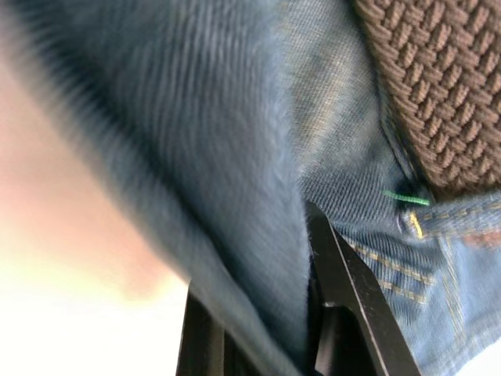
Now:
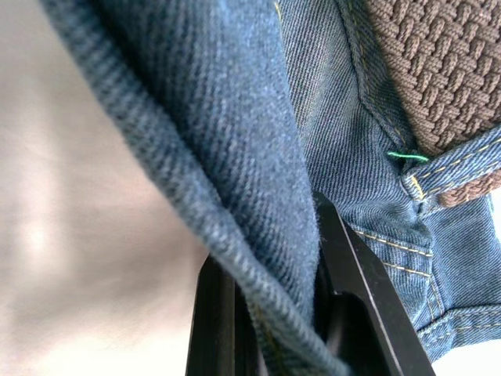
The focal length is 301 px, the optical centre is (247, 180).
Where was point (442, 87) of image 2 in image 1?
moved
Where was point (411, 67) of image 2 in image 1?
moved
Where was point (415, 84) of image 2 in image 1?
moved
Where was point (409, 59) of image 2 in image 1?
moved
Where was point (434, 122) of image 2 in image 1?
moved
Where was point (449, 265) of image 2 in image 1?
out of view
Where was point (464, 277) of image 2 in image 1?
out of view
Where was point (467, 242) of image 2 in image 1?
out of view
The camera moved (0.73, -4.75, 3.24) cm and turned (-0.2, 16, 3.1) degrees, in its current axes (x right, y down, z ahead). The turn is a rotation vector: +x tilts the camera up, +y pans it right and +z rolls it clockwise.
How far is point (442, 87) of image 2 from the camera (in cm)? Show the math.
In image 1: it moved, so can't triangulate
Depth by eye ≈ 7.9 cm
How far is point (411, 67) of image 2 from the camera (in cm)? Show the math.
In image 1: it moved, so can't triangulate
Depth by eye ≈ 8.0 cm
